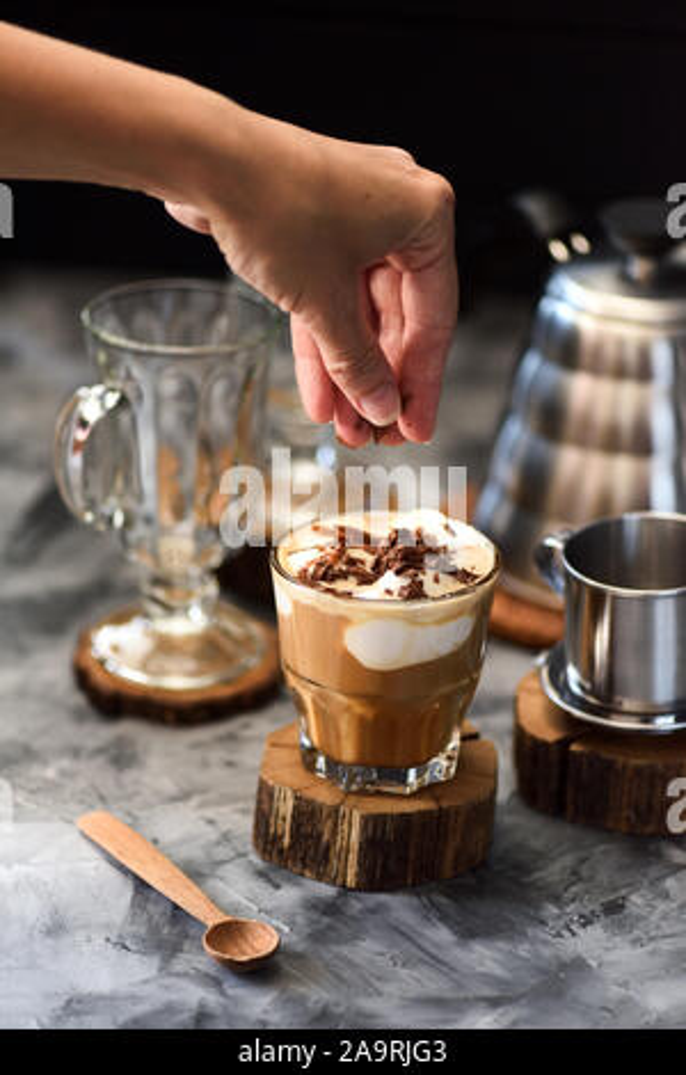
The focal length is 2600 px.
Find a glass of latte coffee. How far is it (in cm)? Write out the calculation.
Position in the image: (383, 643)
Opposite edges: (376, 790), (389, 513)
Size in the image = √((389 − 376)² + (790 − 513)²) = 277 px
True size ≈ 9.8 cm
Depth = focal length × true size / size in the image = 2600 × 9.8 / 277 = 92.0 cm
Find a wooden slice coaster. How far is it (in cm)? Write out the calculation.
Position in the image: (373, 822)
Opposite edges: (254, 819), (492, 822)
Size in the image = √((492 − 254)² + (822 − 819)²) = 238 px
True size ≈ 8.4 cm
Depth = focal length × true size / size in the image = 2600 × 8.4 / 238 = 91.8 cm
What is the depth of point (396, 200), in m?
0.87
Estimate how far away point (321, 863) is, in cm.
92.1
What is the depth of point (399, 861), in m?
0.92
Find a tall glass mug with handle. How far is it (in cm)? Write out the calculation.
Position in the image: (170, 467)
Opposite edges: (170, 280), (170, 687)
Size in the image = 687 − 280 = 407 px
True size ≈ 16.4 cm
Depth = focal length × true size / size in the image = 2600 × 16.4 / 407 = 104.8 cm
